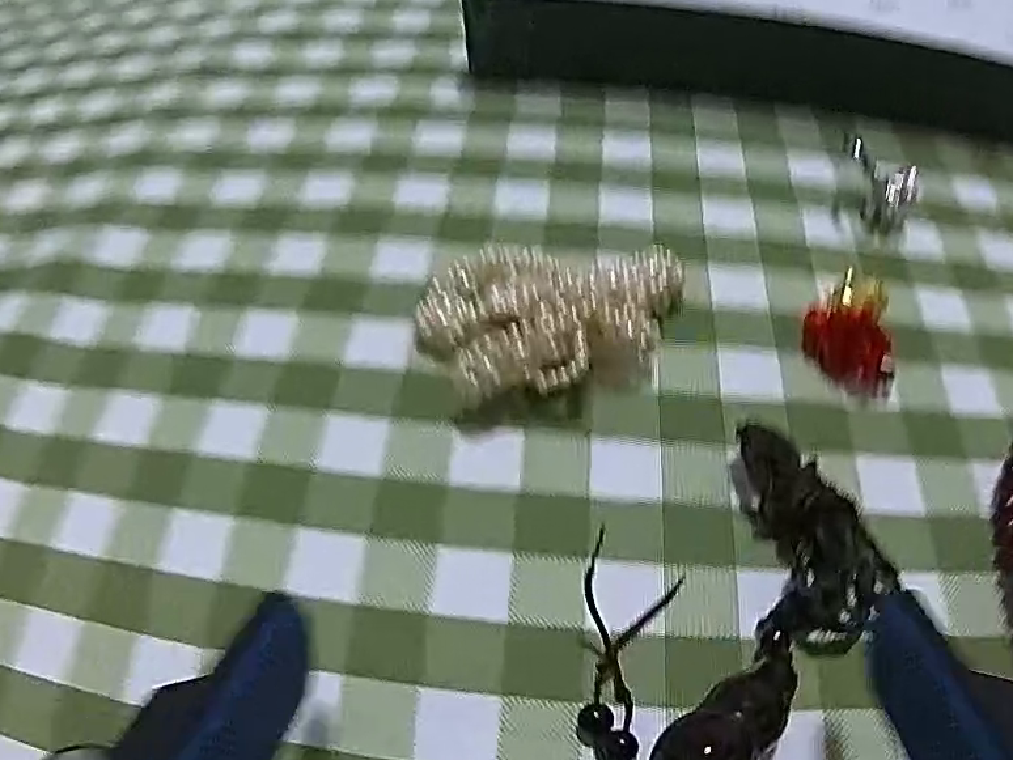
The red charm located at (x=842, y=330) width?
2.1 cm
